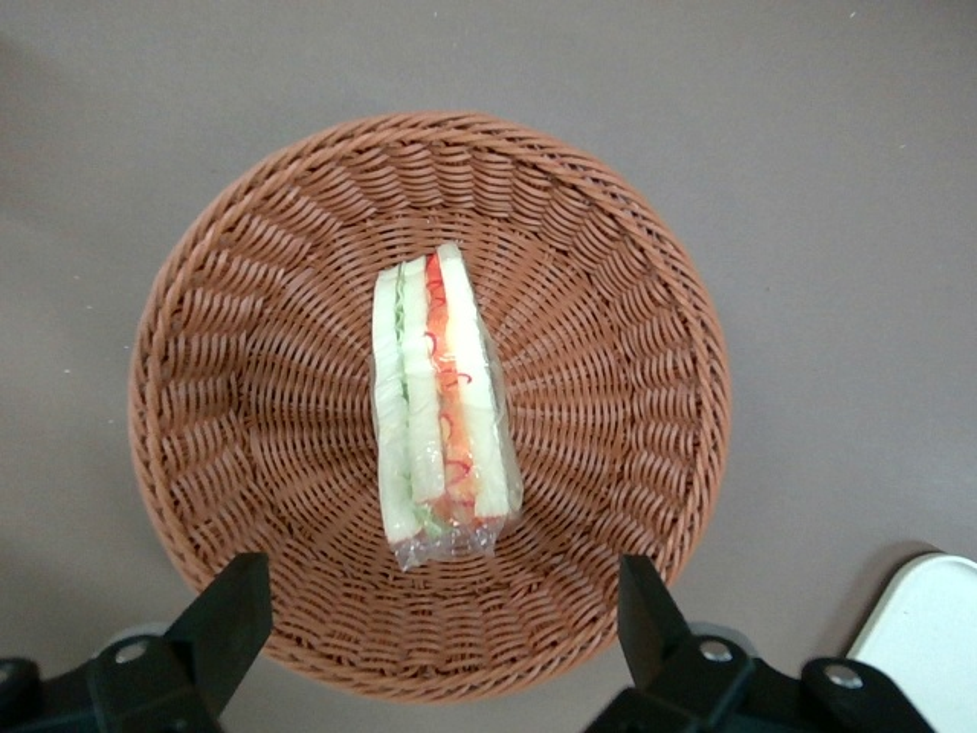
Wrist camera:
Advance the TCP 4in along its approach direction: would it remain short of the basket @ (611,306)?
Answer:
yes
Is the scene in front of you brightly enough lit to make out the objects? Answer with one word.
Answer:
Yes
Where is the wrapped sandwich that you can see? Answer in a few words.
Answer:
Inside the round wicker basket.
What left-right and up-down translation of the end effector aligns it with the basket @ (611,306), leaving depth alone? Roughly is fine.
Answer:
3in to the right and 2in up to line up with the basket @ (611,306).
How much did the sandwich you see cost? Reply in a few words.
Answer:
Can't tell from the photo.
